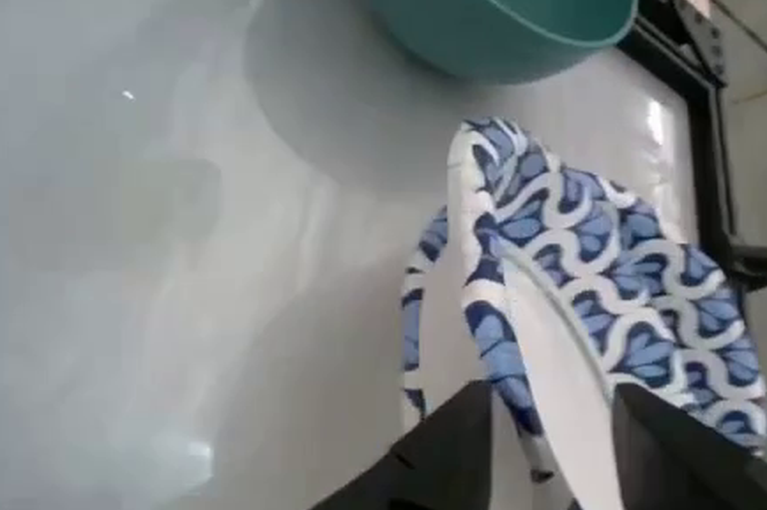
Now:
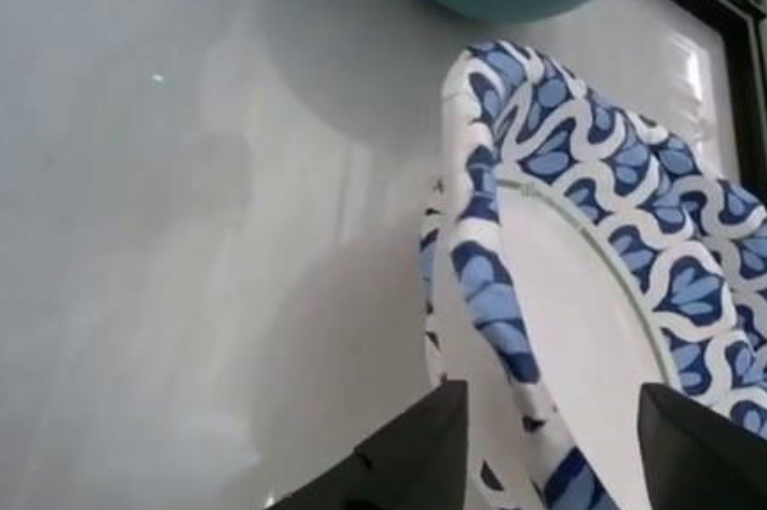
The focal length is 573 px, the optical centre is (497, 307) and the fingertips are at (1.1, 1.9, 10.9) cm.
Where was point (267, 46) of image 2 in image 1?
[248, 74]
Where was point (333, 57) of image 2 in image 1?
[315, 99]
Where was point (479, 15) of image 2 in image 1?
[460, 74]
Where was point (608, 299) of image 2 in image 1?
[570, 360]
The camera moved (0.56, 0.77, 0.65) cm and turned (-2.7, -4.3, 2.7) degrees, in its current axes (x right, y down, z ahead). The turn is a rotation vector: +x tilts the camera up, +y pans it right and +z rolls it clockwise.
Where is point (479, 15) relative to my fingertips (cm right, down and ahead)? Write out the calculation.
In image 1: (460, 74)
Lens distortion: small, but the shift is too small to rely on once the turn is undone
Depth ≈ 25.7 cm
Right of the camera = (x - centre x) * depth / focal length = (479 - 497) * 25.7 / 573 = -0.8 cm
Down from the camera = (y - centre y) * depth / focal length = (15 - 307) * 25.7 / 573 = -13.1 cm
Offset = (right, down, depth) - fingertips = (-0.8, -13.1, 25.7) - (1.1, 1.9, 10.9) = (-1.9, -15.0, 14.8) cm
Is that point where the fingertips would close? no
